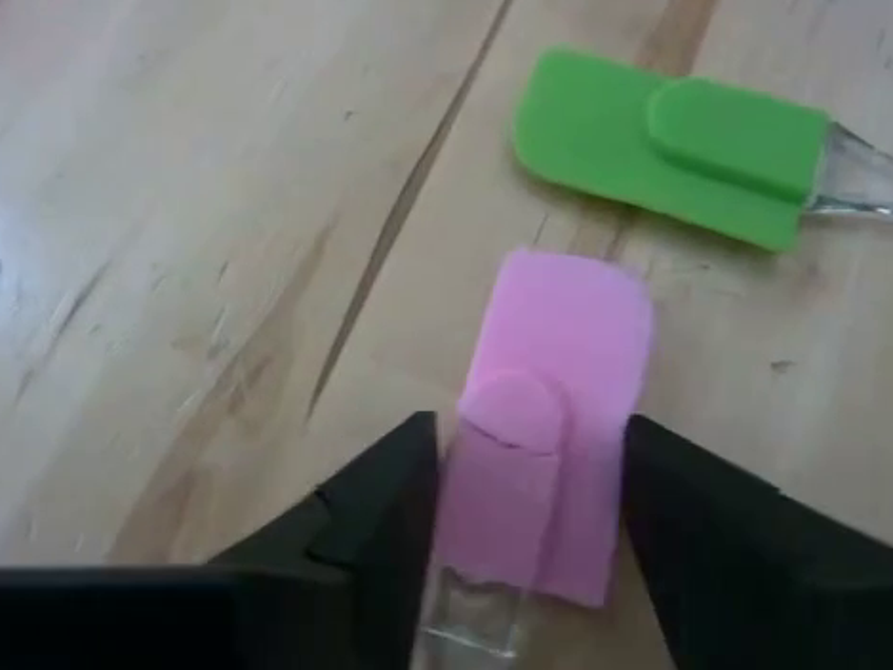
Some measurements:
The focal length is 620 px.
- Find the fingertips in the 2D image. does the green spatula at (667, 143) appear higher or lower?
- Higher.
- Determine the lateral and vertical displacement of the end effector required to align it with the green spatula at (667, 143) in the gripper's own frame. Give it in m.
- Right by 0.026 metres and up by 0.049 metres.
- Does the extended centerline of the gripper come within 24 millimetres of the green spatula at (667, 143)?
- Nope.
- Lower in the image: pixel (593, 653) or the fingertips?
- Pixel (593, 653).
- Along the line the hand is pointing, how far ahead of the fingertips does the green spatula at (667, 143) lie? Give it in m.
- 0.023 metres.
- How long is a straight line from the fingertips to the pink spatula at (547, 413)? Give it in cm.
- 0.8 centimetres.
